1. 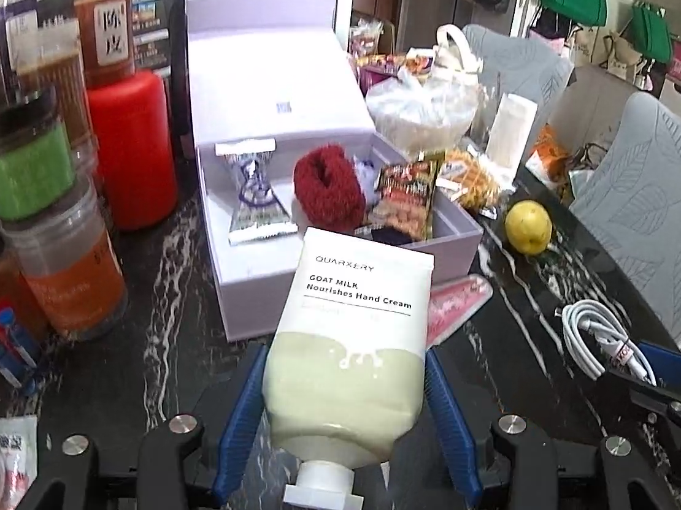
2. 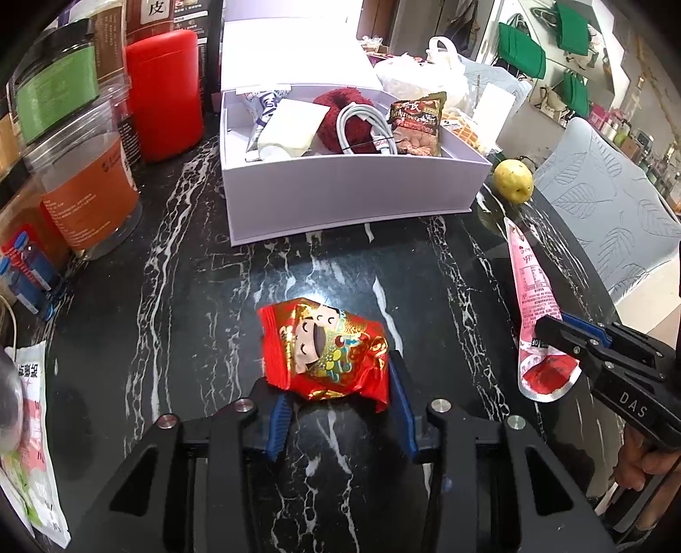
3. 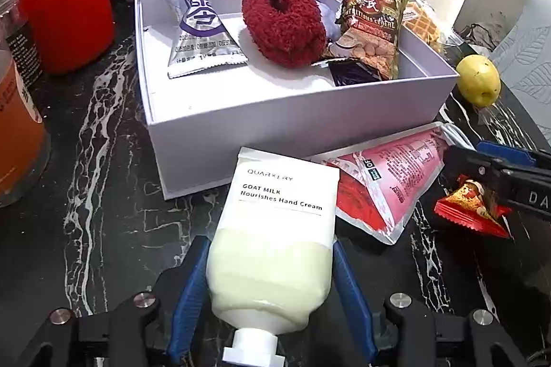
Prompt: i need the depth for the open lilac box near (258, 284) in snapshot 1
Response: It's roughly 24.8cm from the lens.

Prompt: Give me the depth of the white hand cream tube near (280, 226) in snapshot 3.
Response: Its depth is about 11.9cm.

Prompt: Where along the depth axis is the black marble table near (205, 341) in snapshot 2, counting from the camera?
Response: Depth: 12.7cm.

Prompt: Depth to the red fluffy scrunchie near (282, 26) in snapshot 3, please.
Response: I'd estimate 20.8cm.

